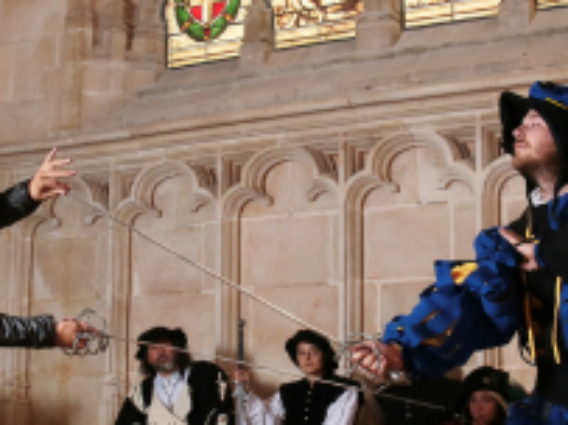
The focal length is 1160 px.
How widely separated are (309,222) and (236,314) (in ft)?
2.37

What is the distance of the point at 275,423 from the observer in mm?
6199

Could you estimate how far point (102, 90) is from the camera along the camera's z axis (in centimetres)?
810

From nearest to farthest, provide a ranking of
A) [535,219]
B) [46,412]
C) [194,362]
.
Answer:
1. [535,219]
2. [194,362]
3. [46,412]

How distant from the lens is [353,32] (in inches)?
302

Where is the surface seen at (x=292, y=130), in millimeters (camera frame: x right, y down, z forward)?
(50, -499, 7161)

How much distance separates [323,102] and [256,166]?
1.97 feet

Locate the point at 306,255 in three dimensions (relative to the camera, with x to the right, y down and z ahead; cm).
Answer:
(14, 27, 710)

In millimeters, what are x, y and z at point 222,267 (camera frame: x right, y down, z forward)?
(-387, 346, 7255)

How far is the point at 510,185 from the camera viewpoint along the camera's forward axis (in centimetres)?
654

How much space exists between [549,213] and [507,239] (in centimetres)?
13

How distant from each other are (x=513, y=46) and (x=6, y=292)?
148 inches

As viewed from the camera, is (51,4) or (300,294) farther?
(51,4)

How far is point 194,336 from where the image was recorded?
7.22 m

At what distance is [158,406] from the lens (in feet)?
20.6

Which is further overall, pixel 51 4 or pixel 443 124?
pixel 51 4

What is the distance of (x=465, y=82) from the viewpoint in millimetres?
6656

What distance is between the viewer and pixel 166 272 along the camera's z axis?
745cm

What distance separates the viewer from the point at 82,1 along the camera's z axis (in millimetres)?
8218

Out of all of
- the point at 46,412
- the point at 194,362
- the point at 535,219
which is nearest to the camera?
the point at 535,219

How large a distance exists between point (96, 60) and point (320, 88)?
1759 millimetres

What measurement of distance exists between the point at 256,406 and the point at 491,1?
296cm

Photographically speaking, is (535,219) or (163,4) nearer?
(535,219)
